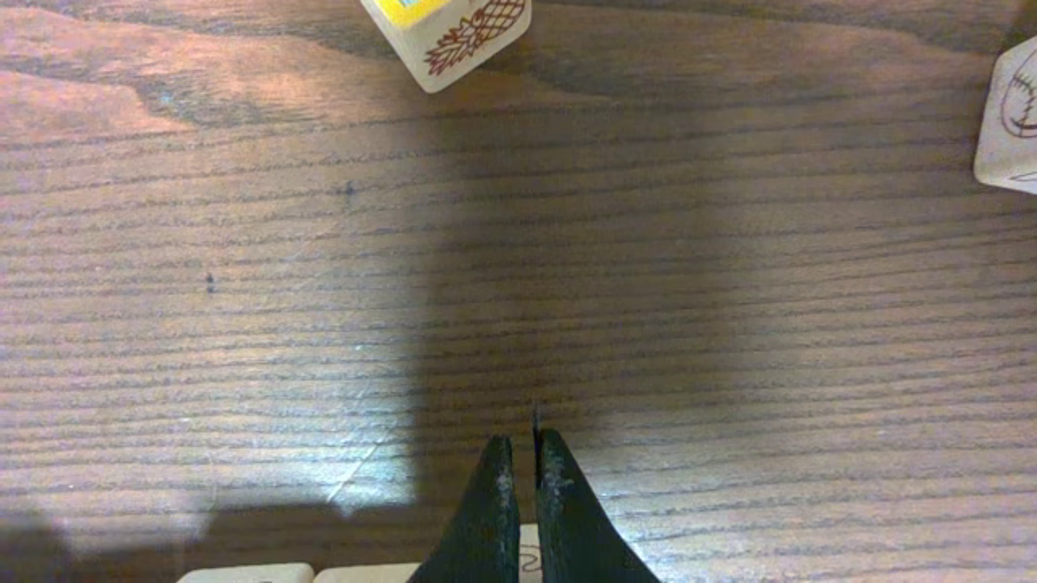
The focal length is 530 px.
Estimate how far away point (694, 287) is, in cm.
11.8
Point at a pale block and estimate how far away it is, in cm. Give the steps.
Position in the image: (1007, 154)
Opposite edges: (1005, 54), (1005, 187)
Size in pixels = 187 - 54 = 133 px
Real size ≈ 2.9 cm
Depth = focal length · real size / size in pixels = 530 · 2.9 / 133 = 11.6 cm
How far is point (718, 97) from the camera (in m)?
0.118
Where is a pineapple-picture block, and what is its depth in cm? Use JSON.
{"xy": [444, 33], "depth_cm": 9.8}
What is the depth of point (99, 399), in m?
0.120
